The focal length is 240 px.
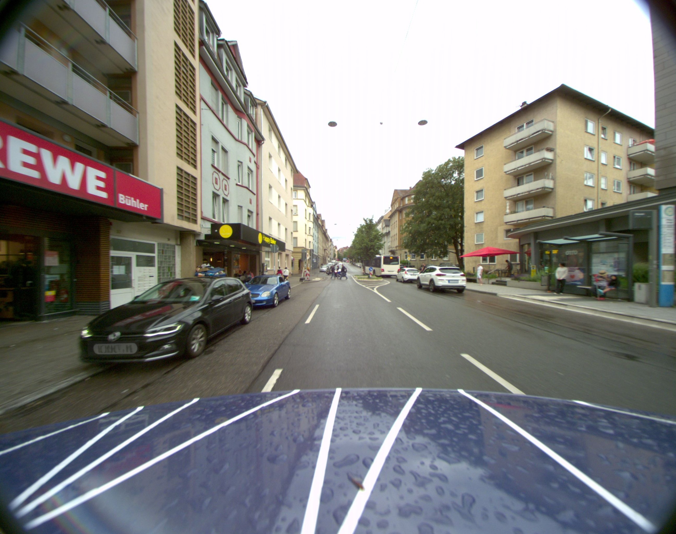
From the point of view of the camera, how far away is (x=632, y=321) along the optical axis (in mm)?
6930

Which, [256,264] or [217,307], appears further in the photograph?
[256,264]

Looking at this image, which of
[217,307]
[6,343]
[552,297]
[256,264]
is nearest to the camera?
[217,307]

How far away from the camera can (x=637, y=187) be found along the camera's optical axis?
28.7 m

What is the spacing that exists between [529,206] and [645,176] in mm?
15031

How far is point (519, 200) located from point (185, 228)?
3079 centimetres

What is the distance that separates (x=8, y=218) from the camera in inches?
237

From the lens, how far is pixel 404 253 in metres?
56.3

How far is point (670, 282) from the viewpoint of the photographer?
8.05m

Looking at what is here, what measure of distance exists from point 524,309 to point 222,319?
34.7 feet

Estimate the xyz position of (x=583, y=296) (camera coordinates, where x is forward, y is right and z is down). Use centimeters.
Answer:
(1100, 1129, 125)

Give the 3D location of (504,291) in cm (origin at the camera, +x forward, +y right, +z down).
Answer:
(1439, 1000, 132)

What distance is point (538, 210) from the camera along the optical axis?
74.2ft

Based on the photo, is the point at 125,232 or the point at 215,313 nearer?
the point at 215,313

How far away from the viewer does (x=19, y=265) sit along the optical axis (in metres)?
7.38

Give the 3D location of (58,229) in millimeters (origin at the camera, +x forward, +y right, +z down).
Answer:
(7056, -8341, -1188)

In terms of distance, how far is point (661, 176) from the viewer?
11.7 m

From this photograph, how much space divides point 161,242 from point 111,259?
2.43m

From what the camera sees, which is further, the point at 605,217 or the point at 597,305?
the point at 605,217

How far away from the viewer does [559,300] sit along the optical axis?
10.4m

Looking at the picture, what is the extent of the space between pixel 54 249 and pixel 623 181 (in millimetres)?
47097

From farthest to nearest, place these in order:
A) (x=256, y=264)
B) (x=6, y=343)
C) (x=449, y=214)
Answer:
(x=449, y=214)
(x=256, y=264)
(x=6, y=343)

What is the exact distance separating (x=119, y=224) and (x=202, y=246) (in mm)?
4269
